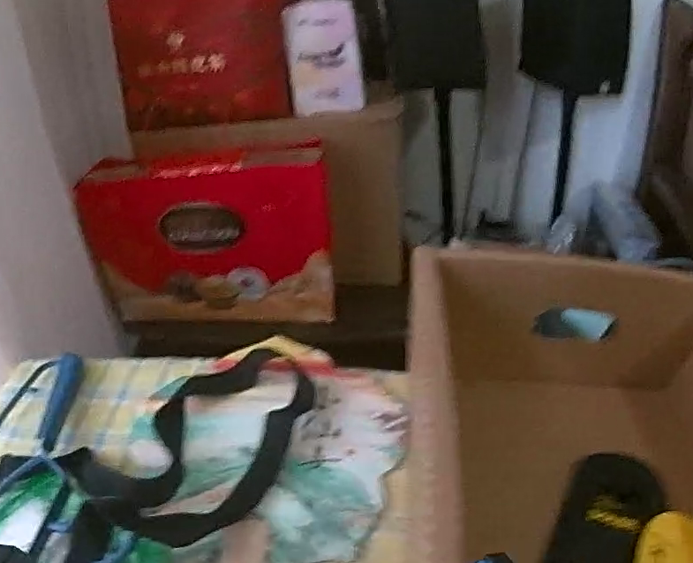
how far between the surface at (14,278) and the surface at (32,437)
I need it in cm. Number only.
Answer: 19.6
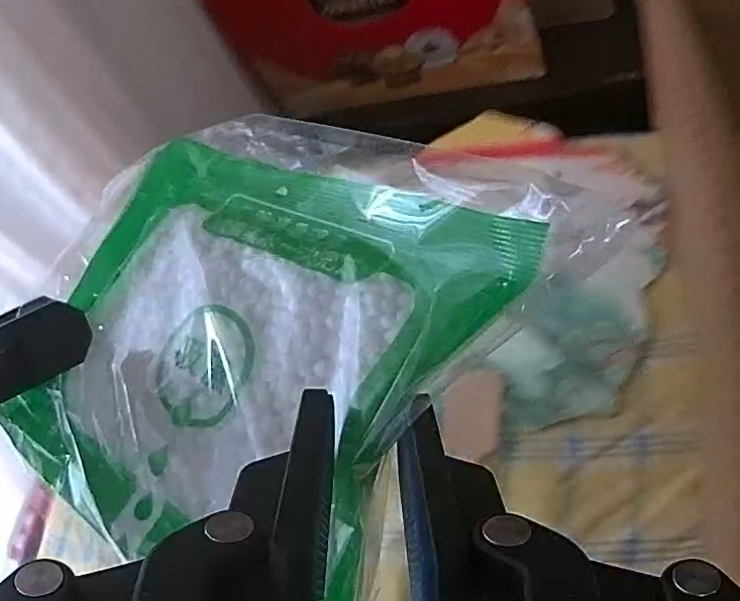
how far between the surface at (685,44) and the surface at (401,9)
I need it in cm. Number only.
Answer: 45.0
